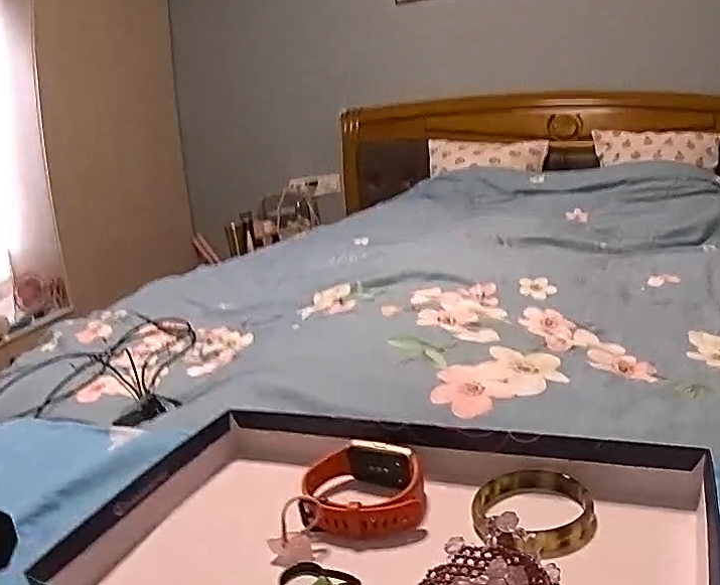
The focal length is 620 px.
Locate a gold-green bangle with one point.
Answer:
[534, 522]

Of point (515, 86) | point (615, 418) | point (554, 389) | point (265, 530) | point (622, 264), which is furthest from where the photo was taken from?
point (515, 86)

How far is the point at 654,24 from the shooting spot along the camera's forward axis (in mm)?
1958

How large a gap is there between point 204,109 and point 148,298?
1.849m

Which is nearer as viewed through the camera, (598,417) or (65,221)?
(598,417)

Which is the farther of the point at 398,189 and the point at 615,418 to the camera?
the point at 398,189

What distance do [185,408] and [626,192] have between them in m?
1.544

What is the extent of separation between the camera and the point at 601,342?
0.764m

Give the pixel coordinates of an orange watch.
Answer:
(368, 489)

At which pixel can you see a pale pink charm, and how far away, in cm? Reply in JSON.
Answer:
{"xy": [291, 547], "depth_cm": 28.0}

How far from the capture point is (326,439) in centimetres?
37.0

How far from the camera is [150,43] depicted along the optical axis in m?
2.788

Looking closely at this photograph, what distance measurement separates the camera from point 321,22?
2.541m

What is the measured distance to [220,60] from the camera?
2820 mm

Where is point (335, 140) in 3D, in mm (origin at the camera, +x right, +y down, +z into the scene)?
(-117, -668, 2654)

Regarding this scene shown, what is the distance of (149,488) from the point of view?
1.090 ft

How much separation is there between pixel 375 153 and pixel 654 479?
2297 millimetres

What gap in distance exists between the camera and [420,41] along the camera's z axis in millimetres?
2377

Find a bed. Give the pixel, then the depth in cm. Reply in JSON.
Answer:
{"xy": [548, 274], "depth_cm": 101.4}

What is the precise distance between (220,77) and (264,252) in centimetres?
156.9

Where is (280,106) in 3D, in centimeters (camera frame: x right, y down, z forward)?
(-37.4, -86.1, 273.5)
